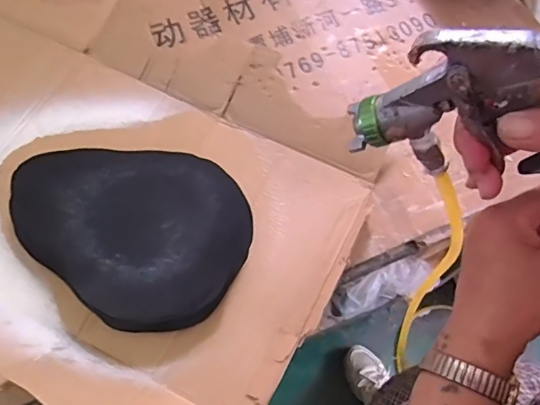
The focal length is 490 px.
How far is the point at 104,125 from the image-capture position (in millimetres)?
723

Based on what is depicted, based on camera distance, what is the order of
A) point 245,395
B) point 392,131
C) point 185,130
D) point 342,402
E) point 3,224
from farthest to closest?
point 342,402 > point 185,130 > point 3,224 > point 245,395 > point 392,131

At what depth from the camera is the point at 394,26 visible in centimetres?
80.3

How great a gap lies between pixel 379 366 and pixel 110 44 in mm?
952

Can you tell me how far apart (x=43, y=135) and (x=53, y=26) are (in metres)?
0.198

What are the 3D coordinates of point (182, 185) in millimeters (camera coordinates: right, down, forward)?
(-111, -22, 623)

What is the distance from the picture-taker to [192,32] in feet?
2.666

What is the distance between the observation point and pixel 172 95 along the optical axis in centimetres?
74.9

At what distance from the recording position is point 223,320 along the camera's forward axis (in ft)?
1.999

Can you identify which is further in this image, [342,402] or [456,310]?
[342,402]

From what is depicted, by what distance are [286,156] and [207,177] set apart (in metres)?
0.129

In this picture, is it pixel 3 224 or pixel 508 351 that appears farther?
pixel 3 224

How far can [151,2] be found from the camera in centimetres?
82.8

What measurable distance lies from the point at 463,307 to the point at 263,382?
0.326 m

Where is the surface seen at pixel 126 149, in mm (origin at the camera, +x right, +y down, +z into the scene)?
(-199, -74, 687)

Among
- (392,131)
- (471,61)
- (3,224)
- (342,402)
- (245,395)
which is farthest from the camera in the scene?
(342,402)

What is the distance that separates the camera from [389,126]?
0.278m

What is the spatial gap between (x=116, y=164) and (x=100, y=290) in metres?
0.172

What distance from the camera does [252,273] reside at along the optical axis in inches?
24.98

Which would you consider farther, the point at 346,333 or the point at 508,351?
the point at 346,333

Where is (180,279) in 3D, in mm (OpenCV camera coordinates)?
(-105, 90, 580)

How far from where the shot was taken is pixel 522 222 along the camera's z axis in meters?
0.298

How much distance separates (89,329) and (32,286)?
0.094 metres
